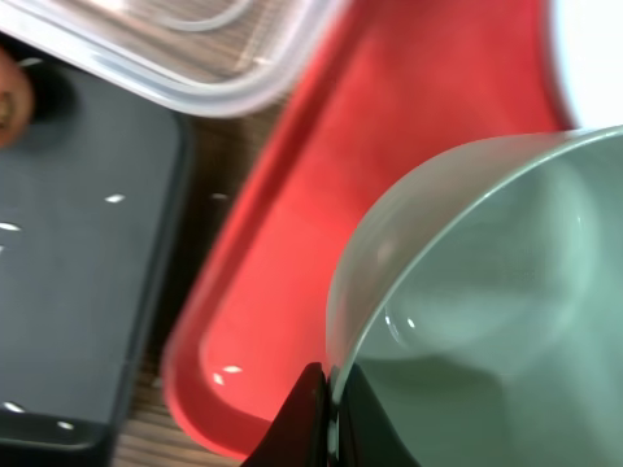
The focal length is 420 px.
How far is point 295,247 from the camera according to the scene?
185 mm

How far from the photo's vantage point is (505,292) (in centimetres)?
14.3

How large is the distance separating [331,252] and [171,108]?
8.7 cm

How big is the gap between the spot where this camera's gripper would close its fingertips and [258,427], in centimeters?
12.9

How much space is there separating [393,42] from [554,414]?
14.9cm

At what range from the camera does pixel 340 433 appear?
69 mm

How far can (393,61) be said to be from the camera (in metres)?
0.169

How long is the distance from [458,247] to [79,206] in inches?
5.62

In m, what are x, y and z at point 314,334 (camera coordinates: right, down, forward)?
(0.002, 0.047, 0.198)

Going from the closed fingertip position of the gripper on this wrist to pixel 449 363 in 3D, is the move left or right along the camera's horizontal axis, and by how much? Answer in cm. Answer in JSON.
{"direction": "right", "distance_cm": 4.4}

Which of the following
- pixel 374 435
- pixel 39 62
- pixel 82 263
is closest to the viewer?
pixel 374 435

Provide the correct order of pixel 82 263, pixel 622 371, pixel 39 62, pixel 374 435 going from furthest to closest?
pixel 82 263 > pixel 39 62 > pixel 622 371 > pixel 374 435

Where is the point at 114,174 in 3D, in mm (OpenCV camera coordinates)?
(-76, -23, 167)

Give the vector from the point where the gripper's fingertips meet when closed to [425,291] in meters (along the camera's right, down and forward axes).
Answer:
(0.033, -0.015, 0.044)

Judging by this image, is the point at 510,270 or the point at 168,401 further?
the point at 168,401

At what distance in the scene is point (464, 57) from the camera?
0.565 ft

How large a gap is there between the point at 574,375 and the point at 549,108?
11.7 cm

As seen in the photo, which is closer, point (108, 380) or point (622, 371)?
point (622, 371)

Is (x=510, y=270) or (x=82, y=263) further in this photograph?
(x=82, y=263)

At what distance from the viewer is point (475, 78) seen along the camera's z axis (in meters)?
0.175

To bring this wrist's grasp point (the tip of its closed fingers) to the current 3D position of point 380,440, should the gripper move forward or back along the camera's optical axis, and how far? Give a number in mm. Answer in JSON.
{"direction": "back", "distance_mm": 34}

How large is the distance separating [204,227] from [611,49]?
0.194m

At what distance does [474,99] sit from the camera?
0.583ft

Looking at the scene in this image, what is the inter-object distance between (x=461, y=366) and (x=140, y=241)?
134 millimetres

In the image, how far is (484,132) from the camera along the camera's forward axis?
7.20 inches

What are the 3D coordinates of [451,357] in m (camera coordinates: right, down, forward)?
(0.050, 0.044, 0.147)

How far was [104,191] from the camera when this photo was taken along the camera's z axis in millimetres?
168
